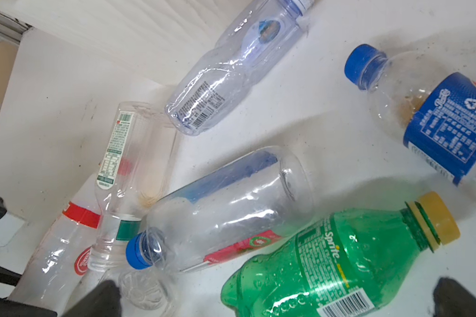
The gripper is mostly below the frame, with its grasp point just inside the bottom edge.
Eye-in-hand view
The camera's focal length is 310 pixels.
<question>Please give the three-axis offset from the jaws to the blue-labelled bottle @ (458, 122). Report lengths in cm.</question>
<answer>10.6 centimetres right, then 0.5 centimetres up, then 10.2 centimetres forward</answer>
<question>Sideways adjustment for the green bottle @ (333, 269) (cm)?</question>
<answer>3.5 centimetres right</answer>
<question>Estimate how much forward motion is left before the fingertips draw even with the green bottle @ (333, 269). Report lengths in cm.</question>
<answer>7.3 centimetres</answer>
